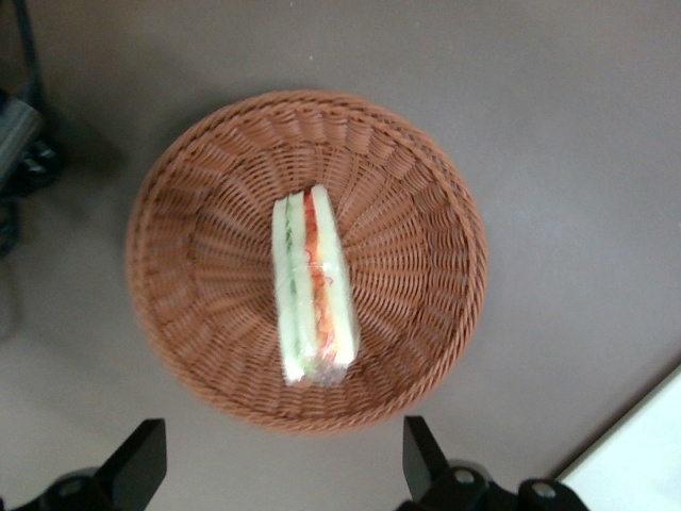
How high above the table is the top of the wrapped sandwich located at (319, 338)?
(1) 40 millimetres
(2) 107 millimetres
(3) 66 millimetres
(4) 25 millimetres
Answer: (2) 107 millimetres
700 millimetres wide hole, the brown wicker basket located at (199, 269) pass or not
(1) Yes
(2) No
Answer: (1) Yes
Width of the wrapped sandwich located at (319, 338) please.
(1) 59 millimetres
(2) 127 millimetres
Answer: (1) 59 millimetres
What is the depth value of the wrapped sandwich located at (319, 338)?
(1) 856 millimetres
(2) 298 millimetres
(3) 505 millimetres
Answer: (2) 298 millimetres
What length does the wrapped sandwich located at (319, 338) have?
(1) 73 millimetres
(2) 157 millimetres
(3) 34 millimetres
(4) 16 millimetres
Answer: (2) 157 millimetres
